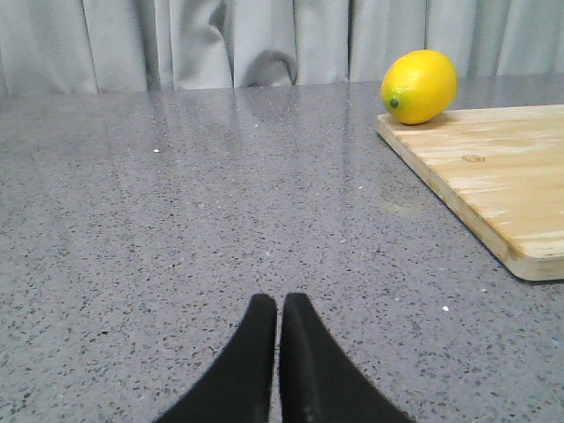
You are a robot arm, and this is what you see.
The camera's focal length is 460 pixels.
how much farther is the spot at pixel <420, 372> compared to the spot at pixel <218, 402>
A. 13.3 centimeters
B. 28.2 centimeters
A. 13.3 centimeters
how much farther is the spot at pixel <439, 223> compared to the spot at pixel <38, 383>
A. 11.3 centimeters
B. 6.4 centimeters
A. 11.3 centimeters
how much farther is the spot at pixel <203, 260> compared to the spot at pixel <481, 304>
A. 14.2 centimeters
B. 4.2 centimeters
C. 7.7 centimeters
B. 4.2 centimeters
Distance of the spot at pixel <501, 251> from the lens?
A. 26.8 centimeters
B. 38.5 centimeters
A. 26.8 centimeters
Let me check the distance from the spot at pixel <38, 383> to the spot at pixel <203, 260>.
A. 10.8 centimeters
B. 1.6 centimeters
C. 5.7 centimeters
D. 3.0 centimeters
A. 10.8 centimeters
